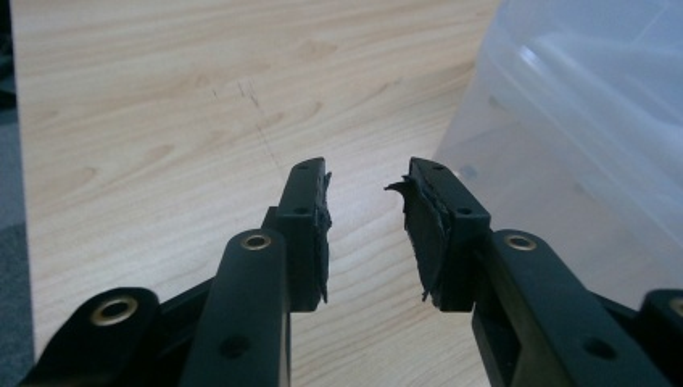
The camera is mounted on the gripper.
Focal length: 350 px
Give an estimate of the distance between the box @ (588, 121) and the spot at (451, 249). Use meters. 0.107
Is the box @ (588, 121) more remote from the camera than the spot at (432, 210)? Yes.
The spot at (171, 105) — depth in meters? 0.269
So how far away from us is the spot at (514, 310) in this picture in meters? 0.063
